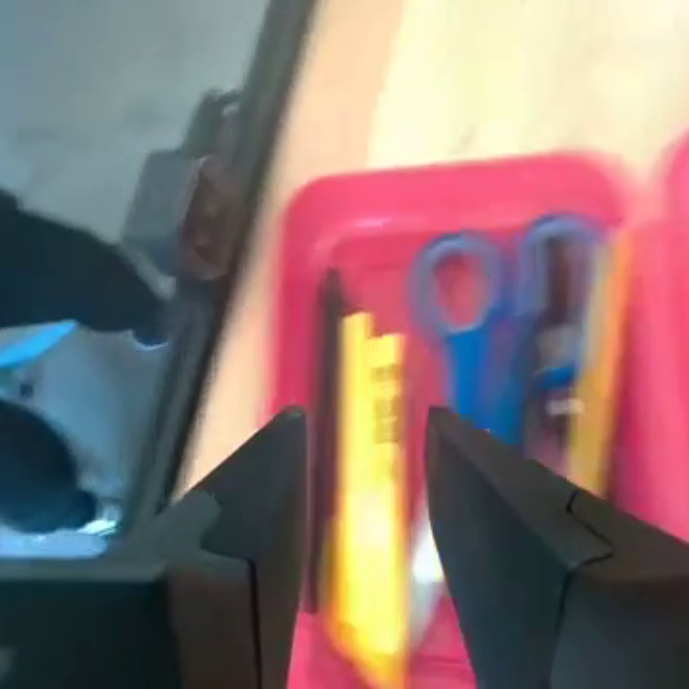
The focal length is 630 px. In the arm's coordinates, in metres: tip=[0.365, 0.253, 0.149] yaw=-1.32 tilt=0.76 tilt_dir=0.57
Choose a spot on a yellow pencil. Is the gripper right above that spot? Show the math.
Yellow pencil: at (362, 477)
Going straight down, the gripper lands at: (433, 517)
Gap right in the image ≈ -0.025 m
Gap up in the image ≈ 0.015 m
Image right, in the arm's axes = (cos(yaw), sin(yaw)) = (cos(-1.32), sin(-1.32)) = (0.248, -0.969)
Image up, in the arm's axes = (-sin(yaw), cos(yaw)) = (0.969, 0.248)
Move = gap right × image right + gap up × image up = -0.025 × (0.248, -0.969) + 0.015 × (0.969, 0.248) = (0.008, 0.028) m
New position = tip + move = (0.365, 0.253) + (0.008, 0.028) = (0.373, 0.281) m
Length of the move = √(0.008² + 0.028²) = 0.029 m
Lined up (within 0.02 m)? 0.029 ≥ 0.02, so no
